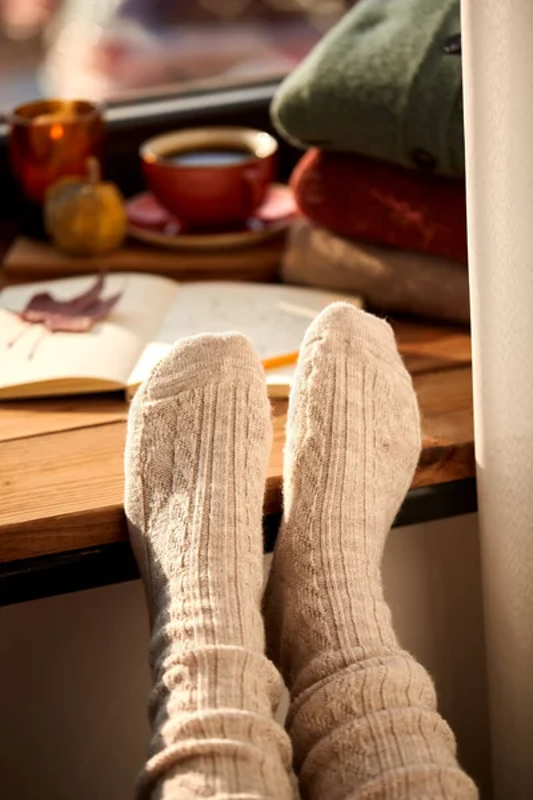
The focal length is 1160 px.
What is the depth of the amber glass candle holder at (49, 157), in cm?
125.4
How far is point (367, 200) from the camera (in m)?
1.097
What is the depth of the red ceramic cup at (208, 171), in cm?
123.4
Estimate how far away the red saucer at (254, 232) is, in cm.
127.1
